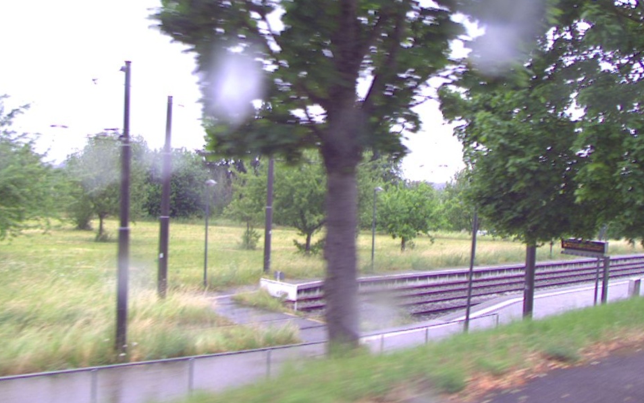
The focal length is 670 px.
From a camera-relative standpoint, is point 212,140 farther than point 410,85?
Yes

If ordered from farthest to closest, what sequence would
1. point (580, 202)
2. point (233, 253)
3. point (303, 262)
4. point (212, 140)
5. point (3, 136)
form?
point (233, 253), point (303, 262), point (3, 136), point (580, 202), point (212, 140)

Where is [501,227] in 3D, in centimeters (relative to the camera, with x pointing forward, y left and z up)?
(1580, -418, -60)

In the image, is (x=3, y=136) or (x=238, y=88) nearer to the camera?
(x=238, y=88)

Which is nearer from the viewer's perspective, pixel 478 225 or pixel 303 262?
pixel 478 225

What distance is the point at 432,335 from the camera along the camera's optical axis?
73.7 ft

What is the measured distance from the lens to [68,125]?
15.2 meters

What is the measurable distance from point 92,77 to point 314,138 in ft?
38.8

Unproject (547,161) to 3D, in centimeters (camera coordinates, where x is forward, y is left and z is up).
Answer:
(1301, -430, 73)

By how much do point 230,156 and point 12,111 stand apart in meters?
22.4

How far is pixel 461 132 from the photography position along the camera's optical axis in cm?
1564

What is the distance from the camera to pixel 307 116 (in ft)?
23.3

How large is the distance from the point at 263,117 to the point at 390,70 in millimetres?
1608

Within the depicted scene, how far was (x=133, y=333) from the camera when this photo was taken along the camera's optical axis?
53.8 ft

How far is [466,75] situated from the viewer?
6416 millimetres

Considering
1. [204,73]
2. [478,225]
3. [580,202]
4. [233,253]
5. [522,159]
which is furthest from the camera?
[233,253]

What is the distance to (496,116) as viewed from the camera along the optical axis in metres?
13.3

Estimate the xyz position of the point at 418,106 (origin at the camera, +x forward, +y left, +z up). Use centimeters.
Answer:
(767, -109, 103)

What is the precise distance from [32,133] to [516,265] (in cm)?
3128

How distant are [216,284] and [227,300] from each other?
2775mm

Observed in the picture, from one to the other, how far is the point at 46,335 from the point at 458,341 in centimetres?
1279

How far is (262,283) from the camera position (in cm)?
2699

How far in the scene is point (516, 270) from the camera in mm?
44732
